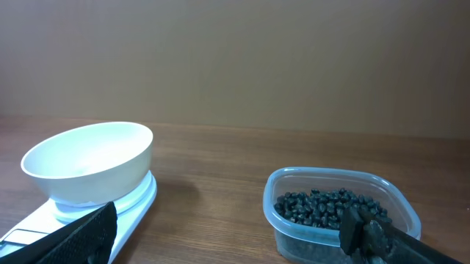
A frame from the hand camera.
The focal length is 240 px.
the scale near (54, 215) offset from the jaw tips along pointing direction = 17 cm.
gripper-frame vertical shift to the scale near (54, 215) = Down: 17 cm.
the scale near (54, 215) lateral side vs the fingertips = Left.
